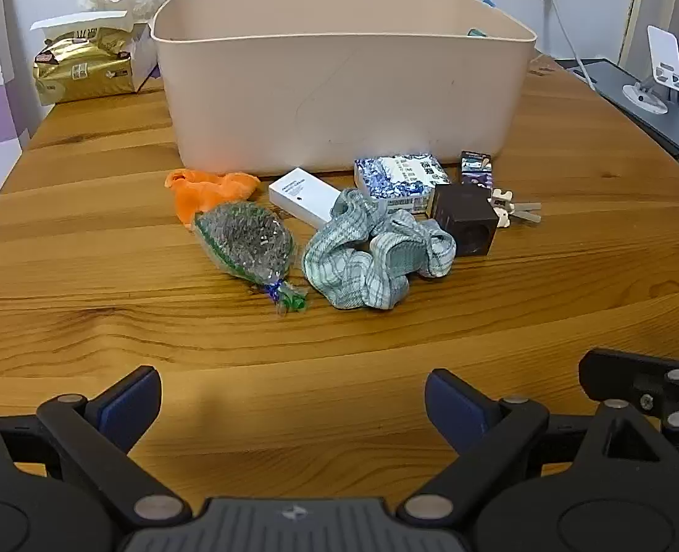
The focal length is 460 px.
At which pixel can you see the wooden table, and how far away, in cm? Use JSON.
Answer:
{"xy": [97, 292], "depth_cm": 26.1}

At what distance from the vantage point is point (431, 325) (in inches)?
10.27

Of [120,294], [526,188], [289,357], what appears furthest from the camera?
[526,188]

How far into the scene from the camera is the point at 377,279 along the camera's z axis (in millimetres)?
247

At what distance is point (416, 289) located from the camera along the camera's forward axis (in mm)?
279

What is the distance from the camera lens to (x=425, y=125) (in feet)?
1.076

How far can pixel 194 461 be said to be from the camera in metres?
0.196

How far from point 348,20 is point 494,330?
0.358 m

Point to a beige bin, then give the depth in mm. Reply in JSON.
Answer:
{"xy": [344, 76], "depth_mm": 283}

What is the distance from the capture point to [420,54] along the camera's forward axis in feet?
0.920

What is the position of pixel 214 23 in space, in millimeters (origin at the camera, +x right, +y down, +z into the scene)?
(-121, -255, 403)

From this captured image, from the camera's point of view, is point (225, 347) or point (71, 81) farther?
point (71, 81)

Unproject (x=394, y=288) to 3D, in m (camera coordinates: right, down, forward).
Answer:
(0.030, 0.007, 0.249)

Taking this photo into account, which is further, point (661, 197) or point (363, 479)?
point (661, 197)

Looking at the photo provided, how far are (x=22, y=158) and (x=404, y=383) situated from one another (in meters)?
0.415

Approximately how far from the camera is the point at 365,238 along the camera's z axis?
0.264 meters

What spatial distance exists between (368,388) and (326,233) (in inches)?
3.51

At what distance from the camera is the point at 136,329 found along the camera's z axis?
245mm

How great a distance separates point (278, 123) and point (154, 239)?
11.7 centimetres
